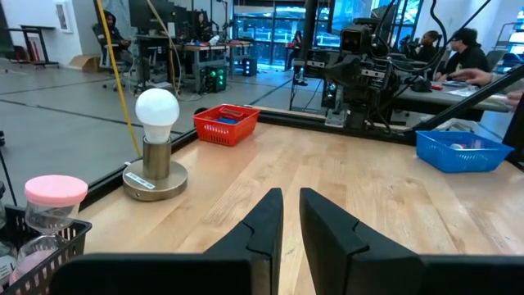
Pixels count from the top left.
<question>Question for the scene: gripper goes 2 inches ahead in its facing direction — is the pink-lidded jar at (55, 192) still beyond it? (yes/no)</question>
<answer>yes</answer>
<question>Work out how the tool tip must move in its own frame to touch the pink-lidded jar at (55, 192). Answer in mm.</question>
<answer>left 184 millimeters, down 52 millimeters, forward 96 millimeters</answer>
